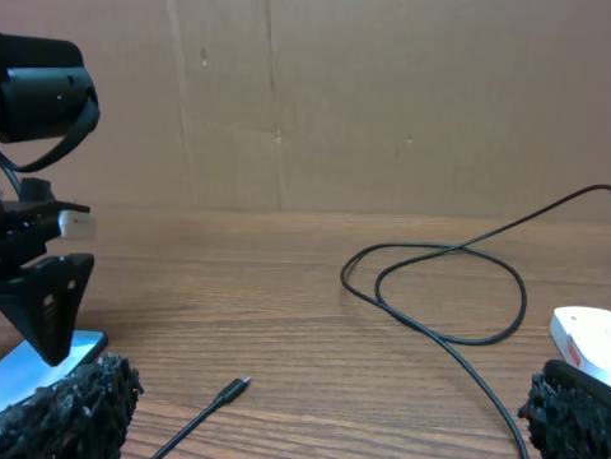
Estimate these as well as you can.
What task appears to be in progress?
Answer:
Apparently handling or plugging in a cable
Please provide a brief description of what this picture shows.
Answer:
A wooden surface in front of a plain beige-brown backdrop holds a loosely looped dark cable, a cable end with a small connector, a white object at the right edge and a flat pale-blue object at the left, with black robotic parts visible at the left and dark, rough-textured tips at the lower corners.
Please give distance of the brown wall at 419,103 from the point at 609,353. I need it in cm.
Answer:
38.2 cm
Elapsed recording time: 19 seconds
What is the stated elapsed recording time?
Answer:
The stated elapsed recording time is 19 seconds.
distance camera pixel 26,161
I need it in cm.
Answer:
68.9 cm
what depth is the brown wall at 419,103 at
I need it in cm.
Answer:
55.0 cm
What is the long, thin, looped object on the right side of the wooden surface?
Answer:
A dark cable
